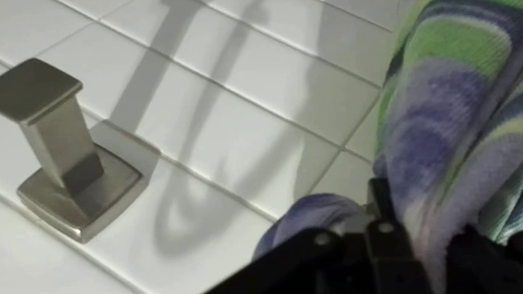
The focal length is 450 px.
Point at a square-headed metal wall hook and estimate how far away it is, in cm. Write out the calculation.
Pixel: (85, 185)
Opposite edges: (5, 72), (106, 225)
Apparent size = sqrt((106 - 5)^2 + (225 - 72)^2) = 183 px
Actual size: about 9.4 cm
Depth = focal length * actual size / apparent size = 450 * 9.4 / 183 = 23.1 cm
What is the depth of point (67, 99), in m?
0.197
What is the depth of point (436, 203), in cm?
13.0
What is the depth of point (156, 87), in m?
0.325
